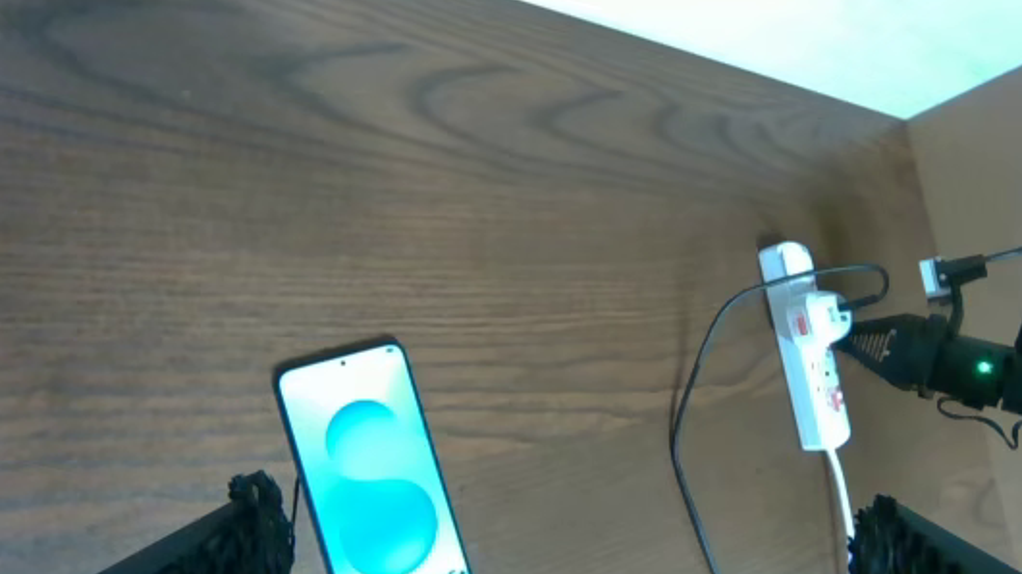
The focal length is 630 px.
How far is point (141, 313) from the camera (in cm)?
30.8
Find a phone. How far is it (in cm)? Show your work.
Position in the image: (346, 390)
Endpoints: (311, 510), (441, 472)
Size in pixels = √((441 - 311)² + (510 - 472)²) = 135 px
Physical size ≈ 7.3 cm
Depth = focal length × physical size / size in pixels = 630 × 7.3 / 135 = 34.1 cm
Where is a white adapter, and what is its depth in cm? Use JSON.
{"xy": [812, 322], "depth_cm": 57.4}
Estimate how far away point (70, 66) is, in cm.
31.1
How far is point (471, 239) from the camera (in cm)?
43.2
